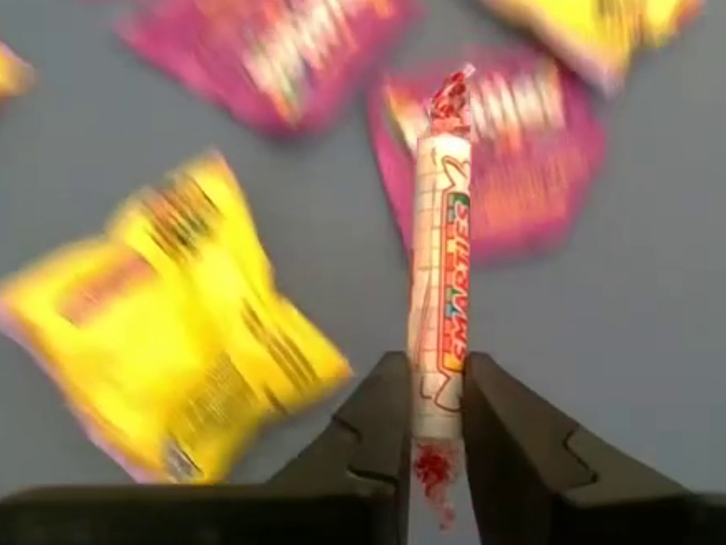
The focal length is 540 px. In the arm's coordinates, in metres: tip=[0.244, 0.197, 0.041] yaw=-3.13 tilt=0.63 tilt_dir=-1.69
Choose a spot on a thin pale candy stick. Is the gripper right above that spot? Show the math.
Thin pale candy stick: pixel (439, 294)
Where the gripper would land: (412, 390)
Gap right in the picture ≈ -0.002 m
Gap up in the picture ≈ 0.014 m
Picture right, in the arm's axes = (cos(yaw), sin(yaw)) = (cos(-3.13), sin(-3.13)) = (-1.000, -0.012)
Picture up, in the arm's axes = (-sin(yaw), cos(yaw)) = (0.012, -1.000)
Move = gap right × picture right + gap up × picture up = -0.002 × (-1.000, -0.012) + 0.014 × (0.012, -1.000) = (0.002, -0.014) m
Target = tip + move = (0.244, 0.197) + (0.002, -0.014) = (0.246, 0.183) m
Length of the move = √(0.002² + (-0.014)²) = 0.014 m
Lined up (within 0.02 m)? 0.014 < 0.02, so yes
